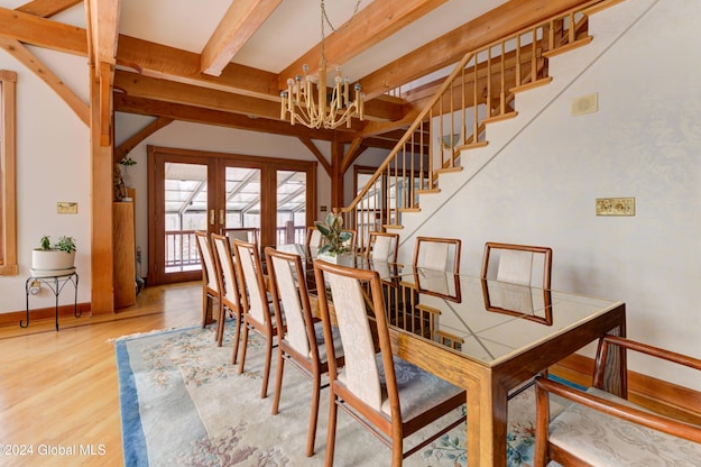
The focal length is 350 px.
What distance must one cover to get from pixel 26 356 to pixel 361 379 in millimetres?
2932

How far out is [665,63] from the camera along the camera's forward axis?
80.0 inches

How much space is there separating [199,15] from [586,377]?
13.0 ft

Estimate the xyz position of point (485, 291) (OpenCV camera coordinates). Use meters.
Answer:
(0.79, 0.34, 2.03)

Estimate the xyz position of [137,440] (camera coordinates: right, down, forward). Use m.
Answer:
(-1.05, 1.02, 1.72)

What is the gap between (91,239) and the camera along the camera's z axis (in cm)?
370

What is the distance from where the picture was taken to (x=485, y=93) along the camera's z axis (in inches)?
158

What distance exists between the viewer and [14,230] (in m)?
3.41

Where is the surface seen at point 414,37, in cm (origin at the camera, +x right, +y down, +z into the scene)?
(61, -186, 329)

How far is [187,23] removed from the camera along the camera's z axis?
2.95 metres

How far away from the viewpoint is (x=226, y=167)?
593 centimetres

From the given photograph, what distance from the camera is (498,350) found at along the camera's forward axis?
114 cm

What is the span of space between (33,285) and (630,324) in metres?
5.14

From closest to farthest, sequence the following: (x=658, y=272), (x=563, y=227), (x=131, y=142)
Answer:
(x=658, y=272) < (x=563, y=227) < (x=131, y=142)

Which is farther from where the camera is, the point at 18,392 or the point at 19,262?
the point at 19,262

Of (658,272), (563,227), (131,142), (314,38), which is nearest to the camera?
(658,272)

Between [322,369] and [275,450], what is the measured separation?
1.43ft

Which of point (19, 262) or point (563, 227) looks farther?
point (19, 262)

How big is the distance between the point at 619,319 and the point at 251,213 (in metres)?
5.68

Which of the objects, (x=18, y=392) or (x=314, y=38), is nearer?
(x=18, y=392)

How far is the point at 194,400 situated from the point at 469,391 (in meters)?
1.72

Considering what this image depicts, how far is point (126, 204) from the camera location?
13.4 ft

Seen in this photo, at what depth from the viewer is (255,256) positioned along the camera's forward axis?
6.42ft
